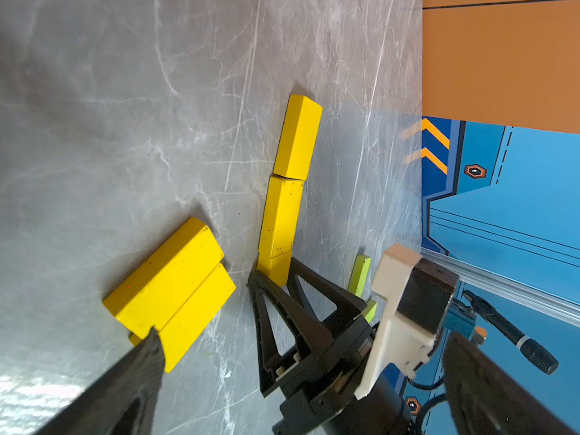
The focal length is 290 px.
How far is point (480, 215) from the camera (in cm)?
73.1
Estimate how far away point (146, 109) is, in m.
0.140
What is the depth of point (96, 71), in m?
0.120
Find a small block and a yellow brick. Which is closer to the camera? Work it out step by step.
Small block: at (196, 312), depth ≈ 17.7 cm
Yellow brick: at (299, 132), depth ≈ 22.3 cm
Compare the depths: 17.7 < 22.3
Closer to the camera: small block
